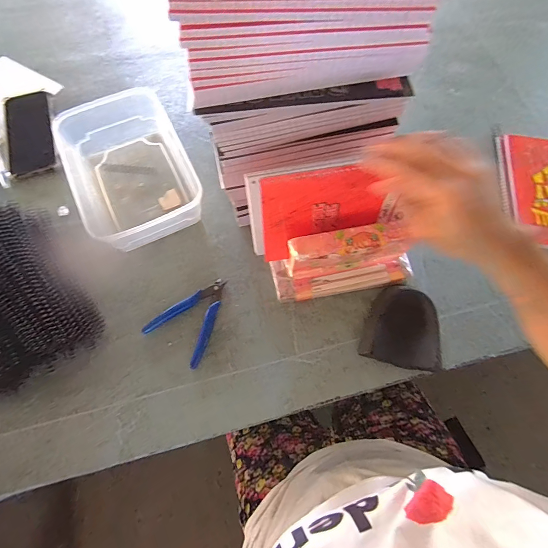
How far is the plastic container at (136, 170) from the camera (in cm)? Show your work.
Edge pixels: (99, 98), (156, 240)
Physical span across the line of sight: about 22.6 cm
Span in pixels = sqrt((156 - 99)^2 + (240 - 98)^2) = 153 px
Focal length: about 340 px
Distance = focal length * physical span / span in pixels = 340 * 22.6 / 153 = 50.2 cm
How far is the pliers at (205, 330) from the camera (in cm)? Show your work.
Edge pixels: (142, 332), (225, 282)
Physical span across the line of sight: about 13.0 cm
Span in pixels = sqrt((225 - 142)^2 + (332 - 282)^2) = 97 px
Distance = focal length * physical span / span in pixels = 340 * 13.0 / 97 = 45.6 cm
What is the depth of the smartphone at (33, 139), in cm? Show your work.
Edge pixels: (25, 94), (32, 174)
Physical span across the line of sight: about 13.2 cm
Span in pixels = sqrt((32 - 25)^2 + (174 - 94)^2) = 80 px
Distance = focal length * physical span / span in pixels = 340 * 13.2 / 80 = 56.1 cm
